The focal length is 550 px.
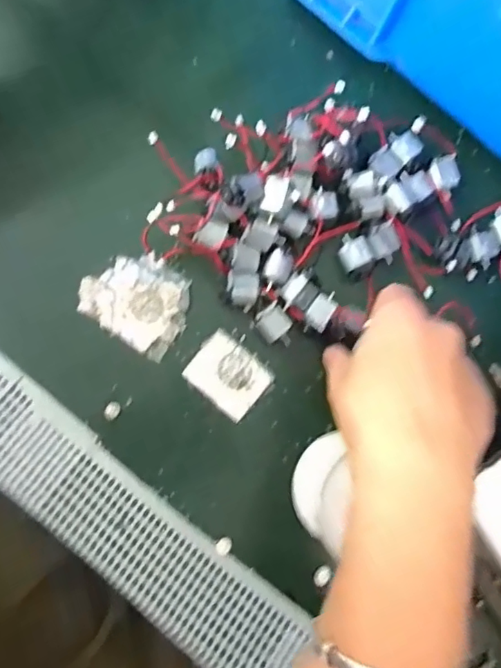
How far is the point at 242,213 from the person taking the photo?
336mm

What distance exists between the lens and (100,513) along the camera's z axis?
12.83 inches

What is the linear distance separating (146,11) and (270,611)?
40.7 cm

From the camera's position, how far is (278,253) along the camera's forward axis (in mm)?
339

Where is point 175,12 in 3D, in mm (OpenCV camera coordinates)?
(-55, -234, 379)

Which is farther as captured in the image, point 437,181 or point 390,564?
point 437,181

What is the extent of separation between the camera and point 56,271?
0.426 meters

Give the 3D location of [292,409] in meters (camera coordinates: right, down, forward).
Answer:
(0.026, 0.046, 0.346)

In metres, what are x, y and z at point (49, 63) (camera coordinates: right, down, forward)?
(-0.147, -0.199, 0.384)

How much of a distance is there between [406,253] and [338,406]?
0.140 meters

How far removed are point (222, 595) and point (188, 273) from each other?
192mm

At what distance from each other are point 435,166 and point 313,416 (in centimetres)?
18.3

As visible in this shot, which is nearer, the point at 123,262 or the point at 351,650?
the point at 351,650

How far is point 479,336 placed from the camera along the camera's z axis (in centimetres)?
36.2

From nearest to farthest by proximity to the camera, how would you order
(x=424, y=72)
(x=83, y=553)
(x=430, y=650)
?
1. (x=430, y=650)
2. (x=83, y=553)
3. (x=424, y=72)

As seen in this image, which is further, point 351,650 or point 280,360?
point 280,360

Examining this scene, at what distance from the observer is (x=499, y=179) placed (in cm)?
37.2

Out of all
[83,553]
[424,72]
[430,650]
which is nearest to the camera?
[430,650]

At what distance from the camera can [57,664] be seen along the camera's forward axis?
0.355 m

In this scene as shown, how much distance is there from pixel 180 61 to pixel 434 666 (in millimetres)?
377

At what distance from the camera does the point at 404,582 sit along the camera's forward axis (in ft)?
0.672

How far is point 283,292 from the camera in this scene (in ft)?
1.109

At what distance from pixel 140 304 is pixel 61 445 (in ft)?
0.312
